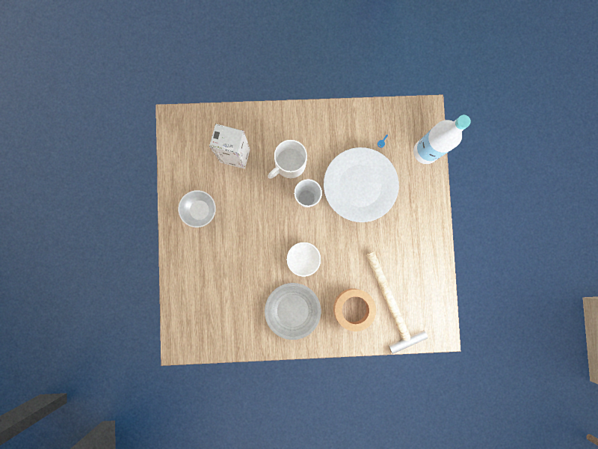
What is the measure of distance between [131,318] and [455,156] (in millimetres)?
1706

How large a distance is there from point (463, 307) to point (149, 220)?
60.06 inches

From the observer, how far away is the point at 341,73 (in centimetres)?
226.8

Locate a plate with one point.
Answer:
[292, 311]

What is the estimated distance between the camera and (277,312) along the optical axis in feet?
4.388

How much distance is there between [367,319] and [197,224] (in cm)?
54.9

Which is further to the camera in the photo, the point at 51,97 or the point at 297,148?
the point at 51,97

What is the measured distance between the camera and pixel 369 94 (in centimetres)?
226.3

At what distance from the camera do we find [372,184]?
54.01 inches

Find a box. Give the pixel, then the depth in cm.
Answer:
(229,146), 117.7 cm

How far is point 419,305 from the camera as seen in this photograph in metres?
1.352

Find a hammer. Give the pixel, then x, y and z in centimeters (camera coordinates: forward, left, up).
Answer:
[395,310], at (132.4, -27.1, -24.2)

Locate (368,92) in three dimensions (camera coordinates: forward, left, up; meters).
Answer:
(2.264, -0.338, 0.638)

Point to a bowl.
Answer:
(196,209)

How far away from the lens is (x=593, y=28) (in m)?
2.314

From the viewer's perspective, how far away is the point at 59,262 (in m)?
2.170

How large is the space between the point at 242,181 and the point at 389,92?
119.8cm

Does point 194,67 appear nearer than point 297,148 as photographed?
No

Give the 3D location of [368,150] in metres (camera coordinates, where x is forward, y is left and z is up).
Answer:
(1.360, -0.203, 0.216)

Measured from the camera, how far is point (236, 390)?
2.143m
